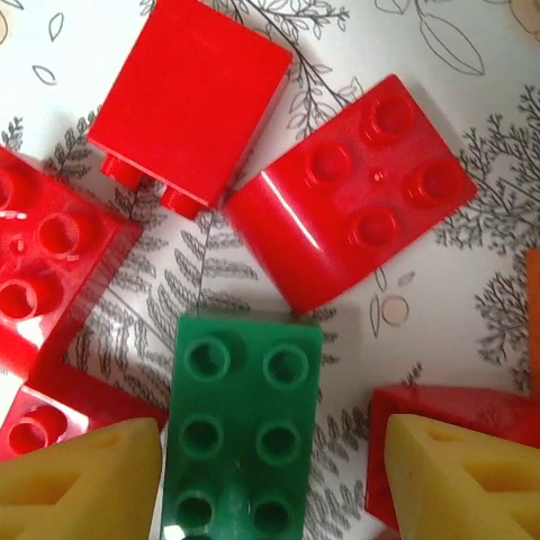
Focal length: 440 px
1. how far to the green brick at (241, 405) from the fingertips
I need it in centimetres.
Something like 1.0 centimetres.
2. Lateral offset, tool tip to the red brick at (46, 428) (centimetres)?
Best guess: 5.0 centimetres to the left.
